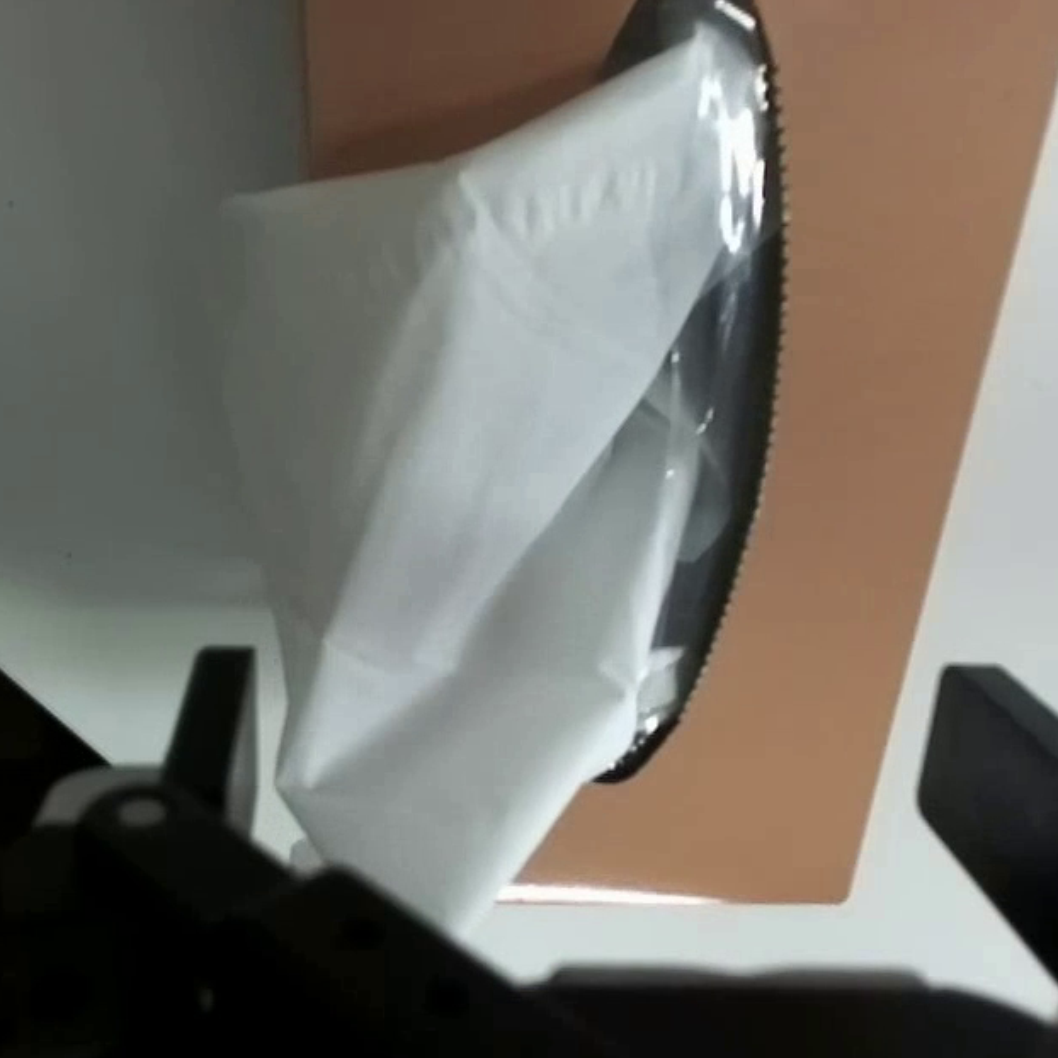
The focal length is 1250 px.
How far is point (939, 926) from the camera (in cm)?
45.6
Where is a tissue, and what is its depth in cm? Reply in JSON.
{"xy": [477, 434], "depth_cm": 18.3}
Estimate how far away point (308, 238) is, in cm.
18.8
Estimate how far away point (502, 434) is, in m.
0.19
